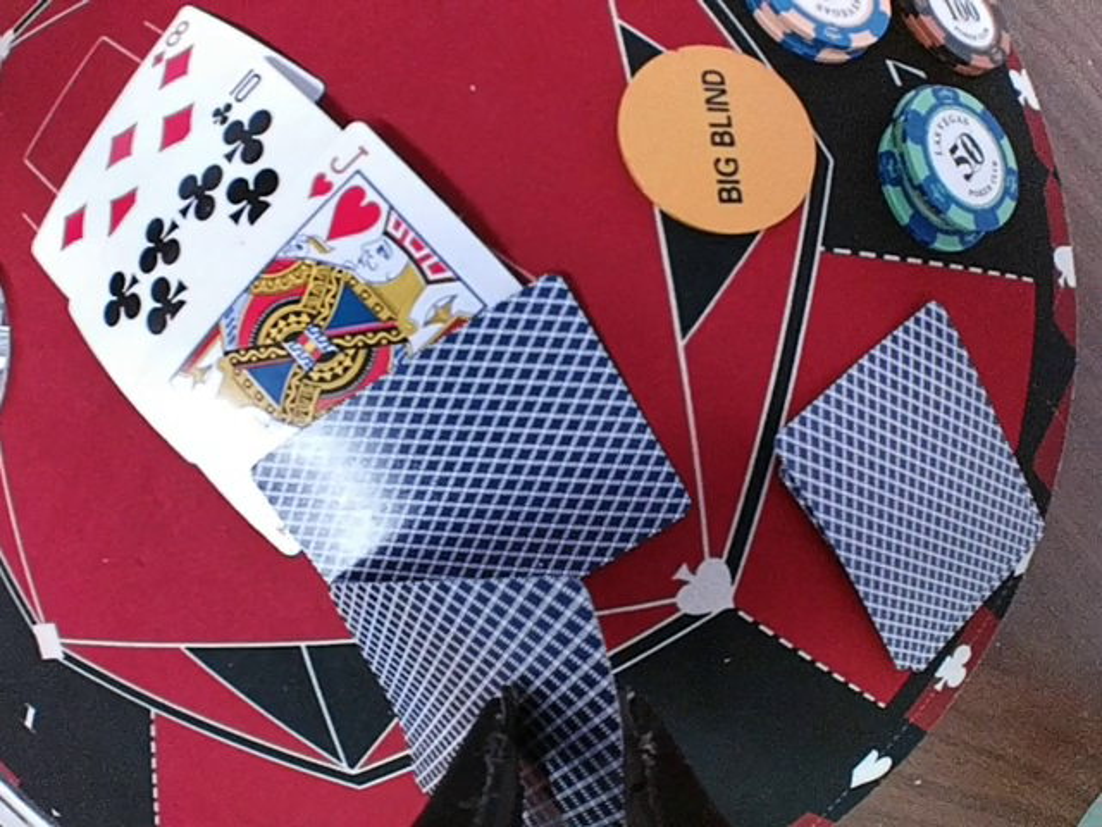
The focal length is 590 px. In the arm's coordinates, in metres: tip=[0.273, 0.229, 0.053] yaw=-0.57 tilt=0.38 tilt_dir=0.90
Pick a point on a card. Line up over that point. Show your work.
Card: pixel (901, 469)
Spot straight below the gripper: (561, 631)
Gap right in the picture ≈ 0.088 m
Gap up in the picture ≈ 0.036 m
Picture right, in the arm's axes = (cos(yaw), sin(yaw)) = (cos(-0.57), sin(-0.57)) = (0.842, -0.540)
Picture up, in the arm's axes = (-sin(yaw), cos(yaw)) = (0.540, 0.842)
Move = gap right · picture right + gap up · picture up = 0.088 · (0.842, -0.540) + 0.036 · (0.540, 0.842) = (0.094, -0.017) m
New position = tip + move = (0.273, 0.229) + (0.094, -0.017) = (0.367, 0.212) m
Length of the move = √(0.094² + (-0.017)²) = 0.096 m
Lined up already (within 0.02 m)? 0.096 ≥ 0.02, so no
